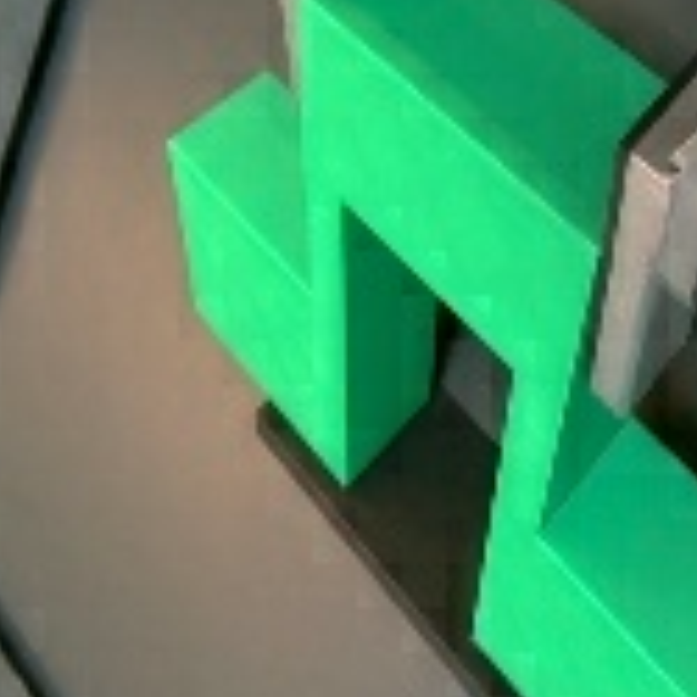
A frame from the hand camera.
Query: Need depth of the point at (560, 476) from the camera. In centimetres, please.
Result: Roughly 15.2 centimetres from the viewpoint.
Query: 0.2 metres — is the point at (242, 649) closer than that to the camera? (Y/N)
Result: N
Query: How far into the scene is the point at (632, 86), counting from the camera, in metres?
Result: Its depth is about 0.134 metres.
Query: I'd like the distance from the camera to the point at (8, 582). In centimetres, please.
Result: It's about 34.6 centimetres away.
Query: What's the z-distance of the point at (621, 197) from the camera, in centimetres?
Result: Approximately 10.8 centimetres.
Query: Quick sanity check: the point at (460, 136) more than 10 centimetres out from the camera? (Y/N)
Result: Y
